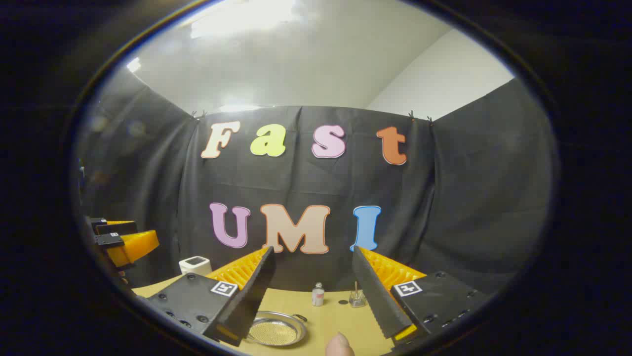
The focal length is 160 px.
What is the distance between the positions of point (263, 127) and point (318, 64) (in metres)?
1.170

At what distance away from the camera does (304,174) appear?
878 millimetres

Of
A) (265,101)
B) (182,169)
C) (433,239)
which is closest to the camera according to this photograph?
(433,239)

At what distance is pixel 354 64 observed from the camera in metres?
1.288

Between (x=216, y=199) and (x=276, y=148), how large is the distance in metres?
0.505

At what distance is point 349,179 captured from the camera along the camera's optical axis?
2.861ft

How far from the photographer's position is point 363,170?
882 mm

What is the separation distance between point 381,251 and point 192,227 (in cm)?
116.5

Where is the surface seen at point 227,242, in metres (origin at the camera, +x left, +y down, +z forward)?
(0.511, 0.394, 0.744)

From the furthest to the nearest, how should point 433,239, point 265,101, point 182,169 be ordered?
point 265,101
point 182,169
point 433,239

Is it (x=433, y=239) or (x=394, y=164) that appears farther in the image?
(x=394, y=164)

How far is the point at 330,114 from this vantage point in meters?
1.023

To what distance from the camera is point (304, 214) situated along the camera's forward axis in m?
0.817

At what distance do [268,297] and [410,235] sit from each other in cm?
93.0

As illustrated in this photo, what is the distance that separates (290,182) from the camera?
860mm

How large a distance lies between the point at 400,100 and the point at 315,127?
1.229m

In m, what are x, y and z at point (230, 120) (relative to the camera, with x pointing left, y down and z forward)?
(0.636, -0.514, 0.964)

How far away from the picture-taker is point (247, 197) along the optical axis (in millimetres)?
822

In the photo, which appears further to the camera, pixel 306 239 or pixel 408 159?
pixel 408 159

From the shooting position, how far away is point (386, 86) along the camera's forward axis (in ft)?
5.230

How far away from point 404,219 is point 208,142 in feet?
4.603

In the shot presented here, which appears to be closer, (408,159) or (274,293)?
(274,293)

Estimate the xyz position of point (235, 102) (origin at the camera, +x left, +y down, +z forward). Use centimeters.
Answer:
(93.6, -104.1, 143.5)
